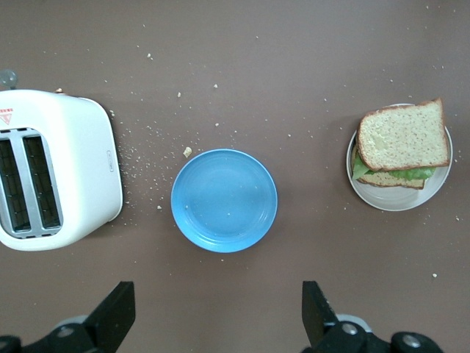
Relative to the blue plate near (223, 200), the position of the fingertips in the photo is lower.
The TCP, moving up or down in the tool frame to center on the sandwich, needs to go 106 millimetres up.
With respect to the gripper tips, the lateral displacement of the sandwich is 290 millimetres right.
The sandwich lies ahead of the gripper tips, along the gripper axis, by 323 millimetres.
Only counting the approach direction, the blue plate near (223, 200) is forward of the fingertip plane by 383 millimetres.
